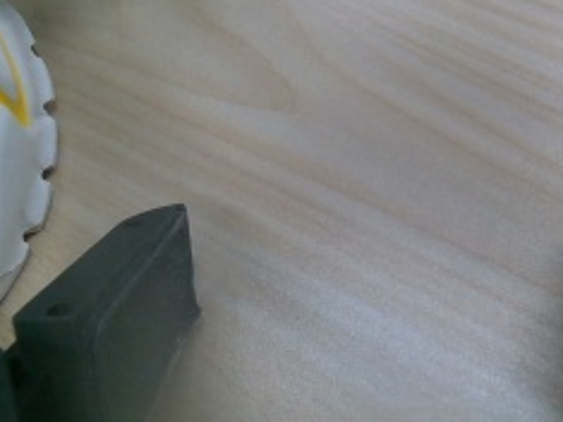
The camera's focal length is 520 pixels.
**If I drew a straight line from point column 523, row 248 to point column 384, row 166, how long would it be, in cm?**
3.5 cm

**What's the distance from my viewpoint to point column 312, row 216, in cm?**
11.2 cm

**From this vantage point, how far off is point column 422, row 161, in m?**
0.115 m

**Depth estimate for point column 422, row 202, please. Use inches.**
4.4 in

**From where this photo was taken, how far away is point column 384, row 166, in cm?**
11.6 cm

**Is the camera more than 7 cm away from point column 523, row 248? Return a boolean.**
true

